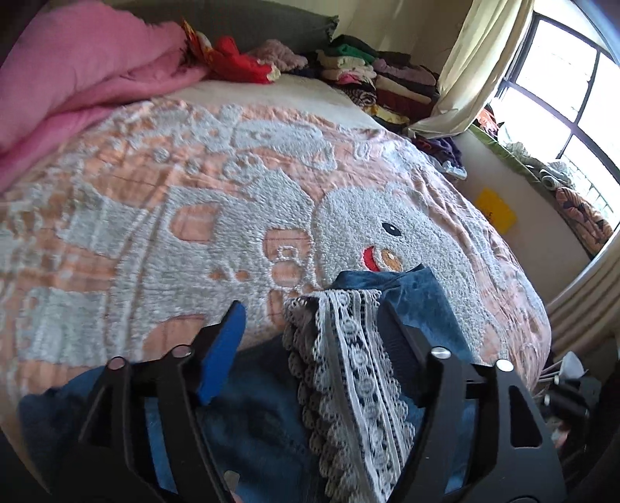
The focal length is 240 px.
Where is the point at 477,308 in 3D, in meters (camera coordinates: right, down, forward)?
(0.223, 0.081, 0.251)

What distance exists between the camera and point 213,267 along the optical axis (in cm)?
18.3

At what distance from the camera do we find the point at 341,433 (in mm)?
108

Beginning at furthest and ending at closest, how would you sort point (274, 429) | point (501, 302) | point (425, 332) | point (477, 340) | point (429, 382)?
1. point (501, 302)
2. point (477, 340)
3. point (425, 332)
4. point (274, 429)
5. point (429, 382)

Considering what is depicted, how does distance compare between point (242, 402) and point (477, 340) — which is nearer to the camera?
point (242, 402)

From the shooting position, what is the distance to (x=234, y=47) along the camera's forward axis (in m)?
0.76

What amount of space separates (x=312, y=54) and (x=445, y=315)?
1.99 m

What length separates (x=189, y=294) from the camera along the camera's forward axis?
160 mm

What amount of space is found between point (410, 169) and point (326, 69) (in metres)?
1.40

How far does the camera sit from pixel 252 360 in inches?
5.19

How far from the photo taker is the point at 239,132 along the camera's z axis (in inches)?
14.82

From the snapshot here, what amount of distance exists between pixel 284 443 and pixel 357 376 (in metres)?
0.06

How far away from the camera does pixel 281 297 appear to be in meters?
0.18

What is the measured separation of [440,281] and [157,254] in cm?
29.7

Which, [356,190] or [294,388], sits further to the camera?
[356,190]

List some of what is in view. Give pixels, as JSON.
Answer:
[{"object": "pink duvet", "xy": [78, 89]}, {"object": "lace strip", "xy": [348, 367]}]

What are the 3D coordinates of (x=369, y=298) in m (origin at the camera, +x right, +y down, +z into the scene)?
(0.043, 0.037, 0.165)

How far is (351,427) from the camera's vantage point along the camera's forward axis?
0.363ft
